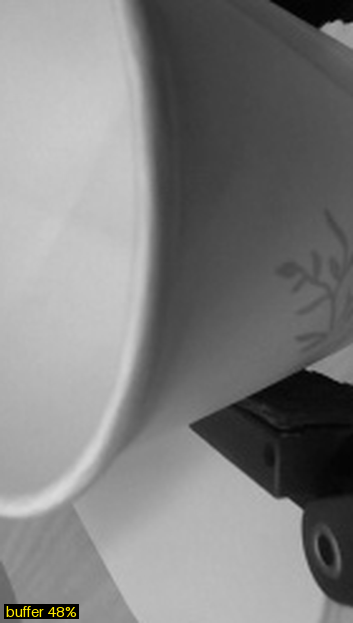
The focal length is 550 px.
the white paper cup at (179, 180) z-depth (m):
0.038
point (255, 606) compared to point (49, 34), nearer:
point (49, 34)
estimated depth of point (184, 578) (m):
0.215
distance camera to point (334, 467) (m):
0.071
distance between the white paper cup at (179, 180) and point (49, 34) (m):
0.047
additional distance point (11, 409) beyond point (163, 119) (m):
0.034
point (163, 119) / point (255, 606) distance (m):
0.199
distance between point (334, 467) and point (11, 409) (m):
0.041
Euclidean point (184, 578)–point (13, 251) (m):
0.174
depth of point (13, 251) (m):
0.081
